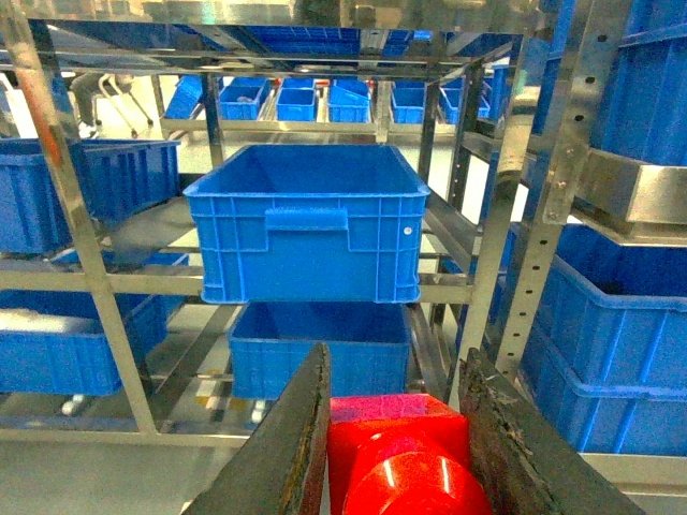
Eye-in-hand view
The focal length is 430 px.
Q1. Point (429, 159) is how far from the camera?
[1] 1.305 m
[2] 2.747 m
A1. 1

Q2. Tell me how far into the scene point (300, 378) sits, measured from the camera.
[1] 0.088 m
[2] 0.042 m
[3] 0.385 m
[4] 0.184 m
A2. 1

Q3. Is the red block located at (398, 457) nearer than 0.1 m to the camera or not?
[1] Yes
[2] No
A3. 1

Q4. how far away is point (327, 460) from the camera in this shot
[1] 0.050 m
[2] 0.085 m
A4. 2

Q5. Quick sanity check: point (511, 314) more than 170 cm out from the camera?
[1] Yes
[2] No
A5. 2

